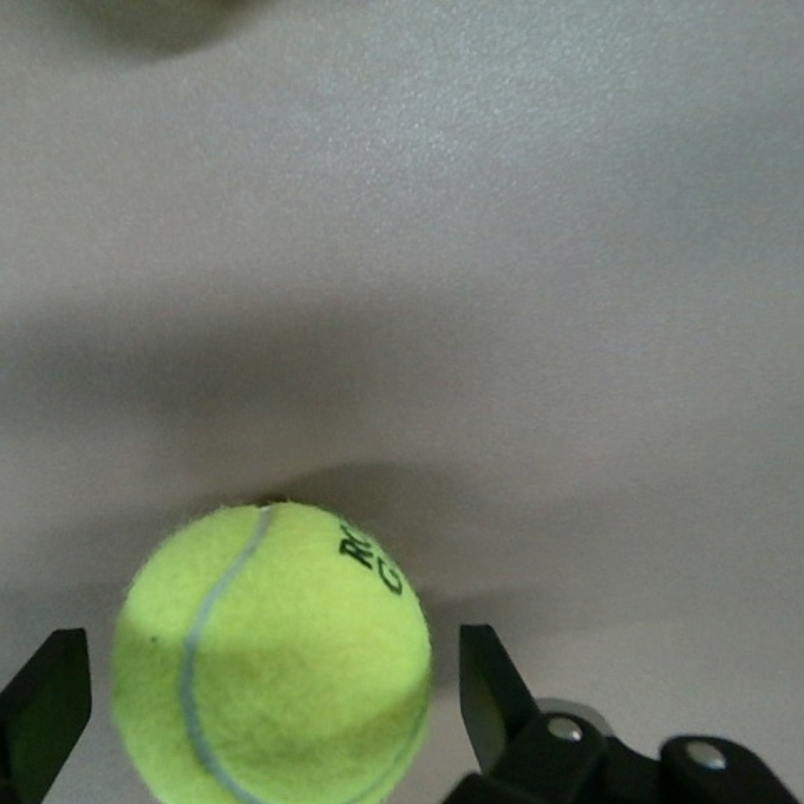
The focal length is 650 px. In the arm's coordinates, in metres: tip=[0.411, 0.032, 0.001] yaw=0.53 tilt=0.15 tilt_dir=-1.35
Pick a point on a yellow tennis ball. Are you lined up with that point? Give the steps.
Yellow tennis ball: at (273, 654)
Spot straight below the gripper: (277, 622)
Offset right in the picture ≈ 0.005 m
Offset up in the picture ≈ 0.027 m, after correcting for the viewing angle (in raw pixels, the point is below the landing spot)
Picture right, in the arm's axes = (cos(yaw), sin(yaw)) = (cos(0.53), sin(0.53)) = (0.863, 0.506)
Picture up, in the arm's axes = (-sin(yaw), cos(yaw)) = (-0.506, 0.863)
Move = offset right * picture right + offset up * picture up = 0.005 * (0.863, 0.506) + 0.027 * (-0.506, 0.863) = (-0.009, 0.026) m
Target = tip + move = (0.411, 0.032) + (-0.009, 0.026) = (0.402, 0.058) m
Distance to move = sqrt((-0.009)^2 + 0.026^2) = 0.028 m
Lined up (within 0.02 m)? 0.028 >= 0.02, so no
